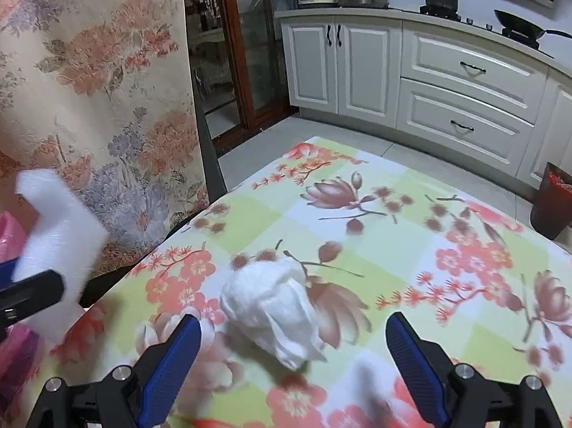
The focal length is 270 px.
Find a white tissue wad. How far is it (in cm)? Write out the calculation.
Pixel: (264, 299)
Opposite edges: (254, 262), (285, 366)
Apparent size = sqrt((285 - 254)**2 + (366 - 262)**2) = 109 px
Actual size ~ 5.5 cm
Distance = focal length * actual size / apparent size = 270 * 5.5 / 109 = 13.6 cm
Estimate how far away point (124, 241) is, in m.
0.39
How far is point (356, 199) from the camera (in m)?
0.23
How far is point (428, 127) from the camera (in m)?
1.22
